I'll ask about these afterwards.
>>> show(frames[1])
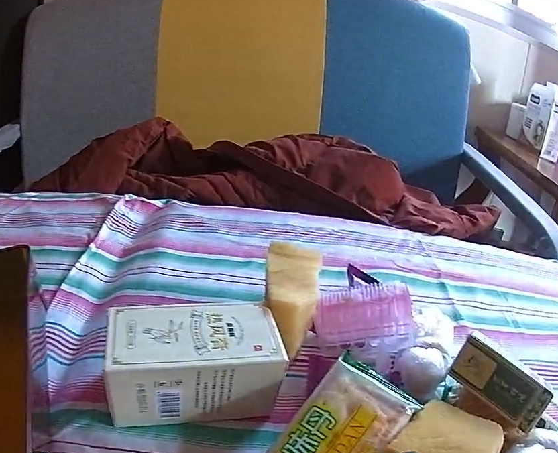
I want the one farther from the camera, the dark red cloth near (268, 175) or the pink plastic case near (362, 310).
dark red cloth

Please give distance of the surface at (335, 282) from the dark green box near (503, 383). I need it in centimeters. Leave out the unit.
18.3

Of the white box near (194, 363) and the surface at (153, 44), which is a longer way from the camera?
surface at (153, 44)

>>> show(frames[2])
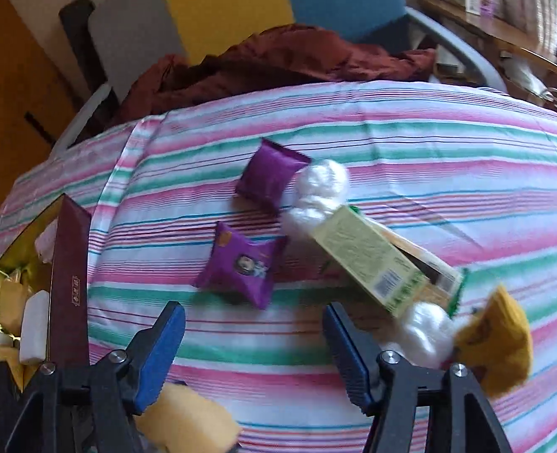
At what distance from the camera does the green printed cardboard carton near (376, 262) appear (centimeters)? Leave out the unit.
14.0

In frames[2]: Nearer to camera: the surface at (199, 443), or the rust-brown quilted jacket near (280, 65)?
surface at (199, 443)

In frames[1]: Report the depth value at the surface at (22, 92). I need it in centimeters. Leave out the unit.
90.1

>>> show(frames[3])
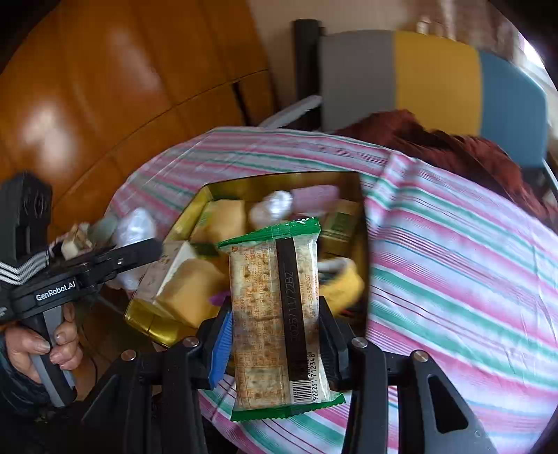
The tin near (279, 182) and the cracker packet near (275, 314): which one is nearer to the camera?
cracker packet

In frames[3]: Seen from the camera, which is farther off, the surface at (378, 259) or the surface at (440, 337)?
surface at (378, 259)

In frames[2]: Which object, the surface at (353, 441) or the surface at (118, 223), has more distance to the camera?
surface at (118, 223)

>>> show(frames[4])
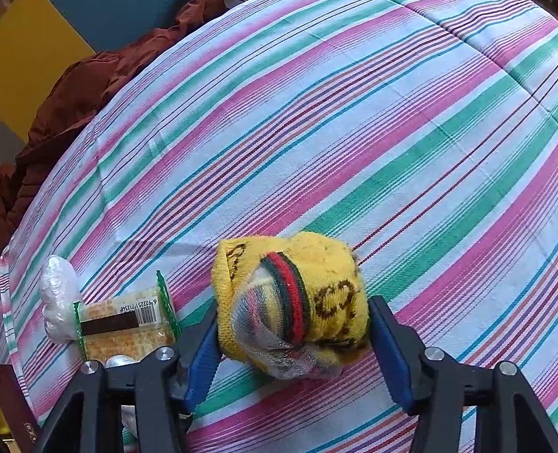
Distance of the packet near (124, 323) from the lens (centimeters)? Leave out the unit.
13.6

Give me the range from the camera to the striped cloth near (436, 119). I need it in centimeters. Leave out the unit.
13.4

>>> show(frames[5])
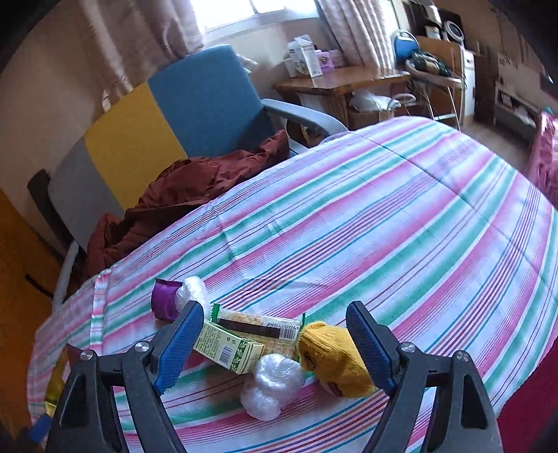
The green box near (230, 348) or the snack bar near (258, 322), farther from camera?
snack bar

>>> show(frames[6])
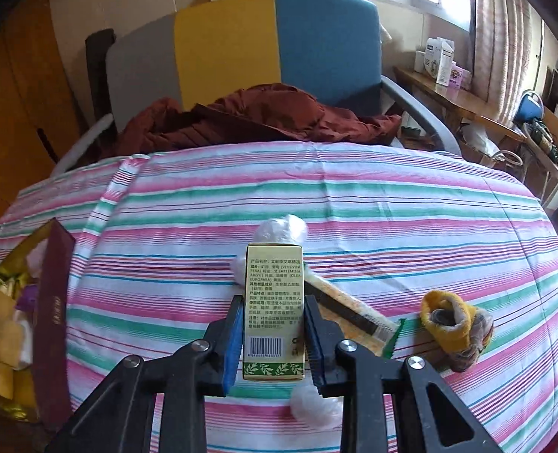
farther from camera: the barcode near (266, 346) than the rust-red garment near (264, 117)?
No.

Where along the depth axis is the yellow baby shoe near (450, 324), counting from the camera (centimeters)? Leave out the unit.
13.8

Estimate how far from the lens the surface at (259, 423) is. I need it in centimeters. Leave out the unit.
12.6

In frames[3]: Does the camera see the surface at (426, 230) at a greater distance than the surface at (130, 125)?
No.

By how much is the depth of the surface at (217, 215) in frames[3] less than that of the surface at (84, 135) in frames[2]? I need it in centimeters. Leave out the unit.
42.7

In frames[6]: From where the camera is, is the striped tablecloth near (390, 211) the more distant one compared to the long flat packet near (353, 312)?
Yes.

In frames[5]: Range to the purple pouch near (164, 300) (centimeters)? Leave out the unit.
24.4

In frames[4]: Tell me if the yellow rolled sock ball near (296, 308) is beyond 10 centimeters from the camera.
No.

